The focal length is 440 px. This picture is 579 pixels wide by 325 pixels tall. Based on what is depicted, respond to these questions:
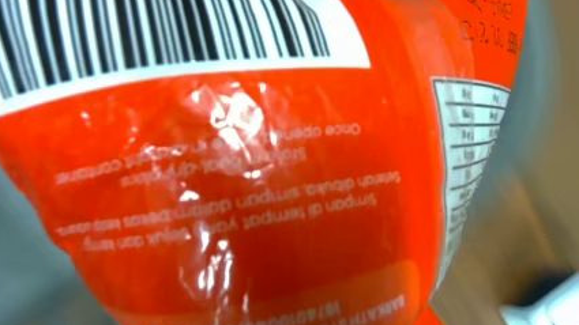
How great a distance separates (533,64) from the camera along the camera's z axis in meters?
0.511

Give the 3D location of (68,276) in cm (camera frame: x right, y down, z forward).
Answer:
(-16.6, 8.7, 35.1)

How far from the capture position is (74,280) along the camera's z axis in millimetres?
353

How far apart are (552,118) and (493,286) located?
246 mm

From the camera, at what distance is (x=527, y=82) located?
20.88 inches

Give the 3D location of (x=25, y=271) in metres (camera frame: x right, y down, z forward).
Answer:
(-0.191, 0.080, 0.340)

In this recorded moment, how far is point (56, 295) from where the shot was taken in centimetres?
35.0

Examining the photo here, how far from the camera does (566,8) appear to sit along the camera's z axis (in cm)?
44.0

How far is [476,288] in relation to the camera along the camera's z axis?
58.2 centimetres

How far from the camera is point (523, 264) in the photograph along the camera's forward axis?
623 mm

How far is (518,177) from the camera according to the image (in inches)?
24.17

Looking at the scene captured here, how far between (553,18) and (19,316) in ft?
1.861

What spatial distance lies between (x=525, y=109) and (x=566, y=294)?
0.257 metres

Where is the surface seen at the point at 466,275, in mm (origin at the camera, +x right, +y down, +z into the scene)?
(241, 153, 573)

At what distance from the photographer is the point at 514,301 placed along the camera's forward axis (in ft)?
2.017

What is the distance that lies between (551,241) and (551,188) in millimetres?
105
